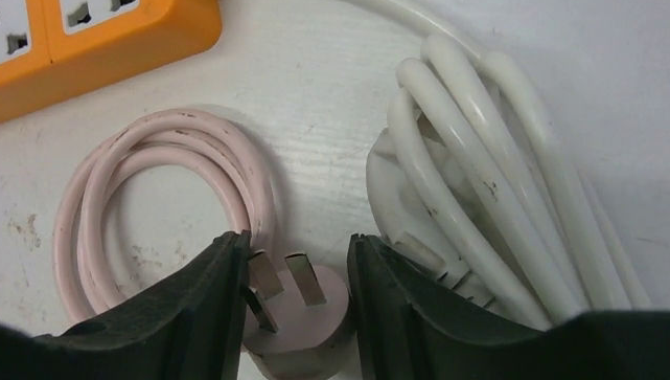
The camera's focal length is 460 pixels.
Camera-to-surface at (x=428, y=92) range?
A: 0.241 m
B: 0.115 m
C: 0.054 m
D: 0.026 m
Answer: B
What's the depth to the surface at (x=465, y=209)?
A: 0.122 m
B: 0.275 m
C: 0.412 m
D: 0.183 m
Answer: A
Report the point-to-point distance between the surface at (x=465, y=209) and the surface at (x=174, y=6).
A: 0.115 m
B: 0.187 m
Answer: A
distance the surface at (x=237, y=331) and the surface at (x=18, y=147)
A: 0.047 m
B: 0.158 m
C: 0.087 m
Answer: B
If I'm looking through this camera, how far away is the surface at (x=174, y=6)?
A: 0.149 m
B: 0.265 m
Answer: A
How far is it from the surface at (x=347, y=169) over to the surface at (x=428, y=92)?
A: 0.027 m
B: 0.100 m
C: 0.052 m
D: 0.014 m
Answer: C
